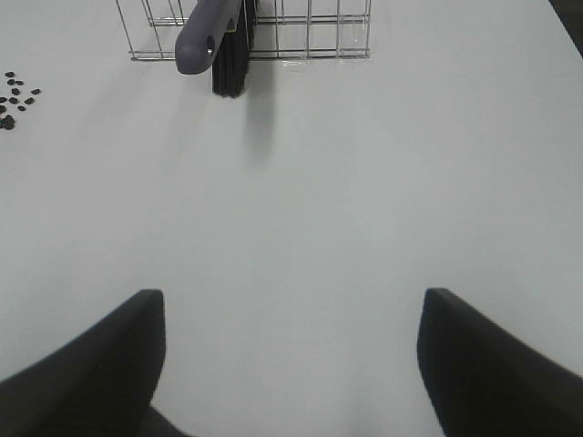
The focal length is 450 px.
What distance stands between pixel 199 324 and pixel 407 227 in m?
0.195

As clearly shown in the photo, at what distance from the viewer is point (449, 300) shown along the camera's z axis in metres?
0.109

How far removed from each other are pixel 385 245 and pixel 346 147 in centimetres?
12.3

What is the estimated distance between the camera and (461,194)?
42.7cm

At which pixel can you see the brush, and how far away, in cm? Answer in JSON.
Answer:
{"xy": [214, 31], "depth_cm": 37.5}

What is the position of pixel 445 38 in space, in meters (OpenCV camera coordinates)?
(0.197, -0.209, 0.586)

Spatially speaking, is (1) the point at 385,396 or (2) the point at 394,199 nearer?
(1) the point at 385,396

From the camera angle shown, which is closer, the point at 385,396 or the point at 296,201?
the point at 385,396

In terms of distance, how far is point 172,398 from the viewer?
32.0cm

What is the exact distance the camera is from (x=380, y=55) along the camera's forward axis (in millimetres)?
569

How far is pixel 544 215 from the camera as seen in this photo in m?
0.410

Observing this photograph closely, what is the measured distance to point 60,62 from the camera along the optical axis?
56.6cm

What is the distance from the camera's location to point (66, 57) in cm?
57.2

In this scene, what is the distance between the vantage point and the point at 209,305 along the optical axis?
0.362 m

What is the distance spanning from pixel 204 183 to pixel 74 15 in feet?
1.228

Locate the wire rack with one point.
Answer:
(310, 37)

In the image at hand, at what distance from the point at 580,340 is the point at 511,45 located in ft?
1.260

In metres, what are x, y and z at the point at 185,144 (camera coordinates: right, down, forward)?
(-0.111, -0.061, 0.475)

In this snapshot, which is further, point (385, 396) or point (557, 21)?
point (557, 21)
